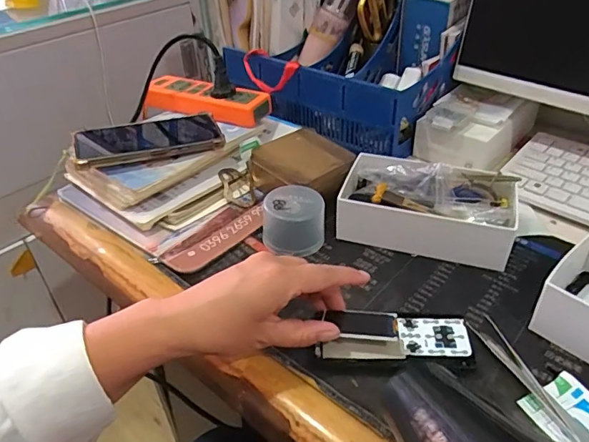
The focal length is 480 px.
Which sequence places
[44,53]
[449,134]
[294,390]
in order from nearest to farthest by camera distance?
[294,390], [449,134], [44,53]

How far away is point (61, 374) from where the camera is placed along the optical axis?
1.047 ft

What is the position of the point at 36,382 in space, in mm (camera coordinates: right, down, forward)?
(-169, 106, 316)

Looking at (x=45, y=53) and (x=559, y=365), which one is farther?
(x=45, y=53)

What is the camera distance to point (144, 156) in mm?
541

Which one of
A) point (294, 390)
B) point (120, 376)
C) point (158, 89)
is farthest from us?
point (158, 89)

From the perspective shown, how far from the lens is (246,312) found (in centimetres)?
33.4

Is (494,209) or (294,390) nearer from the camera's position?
(294,390)

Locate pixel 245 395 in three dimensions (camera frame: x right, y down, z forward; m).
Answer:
(-0.039, 0.138, 0.380)

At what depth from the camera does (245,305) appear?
0.334 metres

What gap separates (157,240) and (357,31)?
0.419 meters

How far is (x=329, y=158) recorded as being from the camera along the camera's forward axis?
555 millimetres

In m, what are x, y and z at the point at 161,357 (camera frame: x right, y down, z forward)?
(-0.093, 0.095, 0.333)

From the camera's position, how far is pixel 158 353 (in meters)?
0.331

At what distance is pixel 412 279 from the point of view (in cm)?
45.6

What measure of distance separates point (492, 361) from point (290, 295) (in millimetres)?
169

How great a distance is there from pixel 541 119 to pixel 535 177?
0.642 ft

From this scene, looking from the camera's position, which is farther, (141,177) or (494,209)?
(141,177)

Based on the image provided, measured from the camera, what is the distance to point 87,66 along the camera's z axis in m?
0.922

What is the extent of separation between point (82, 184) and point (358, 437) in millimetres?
431

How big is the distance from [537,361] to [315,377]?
0.176m

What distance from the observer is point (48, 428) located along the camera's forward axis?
12.52 inches

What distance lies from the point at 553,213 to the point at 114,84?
0.817 metres
